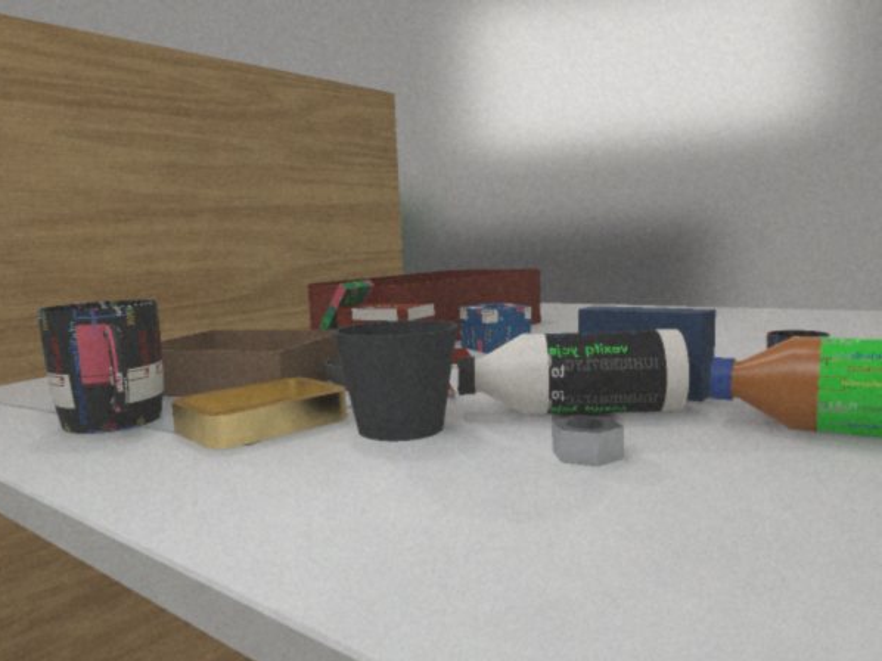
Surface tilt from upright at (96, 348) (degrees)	1 degree
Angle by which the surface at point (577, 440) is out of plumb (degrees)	1 degree
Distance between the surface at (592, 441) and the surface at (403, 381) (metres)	0.13 m
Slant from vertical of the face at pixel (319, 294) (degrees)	0 degrees
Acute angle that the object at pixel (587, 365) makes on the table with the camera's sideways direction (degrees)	3 degrees
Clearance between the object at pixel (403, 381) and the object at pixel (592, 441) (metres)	0.08 m
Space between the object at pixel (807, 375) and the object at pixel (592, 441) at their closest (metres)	0.09 m
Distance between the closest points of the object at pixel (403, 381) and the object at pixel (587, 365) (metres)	0.01 m
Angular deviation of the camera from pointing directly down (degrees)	83 degrees
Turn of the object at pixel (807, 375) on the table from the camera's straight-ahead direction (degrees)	61 degrees
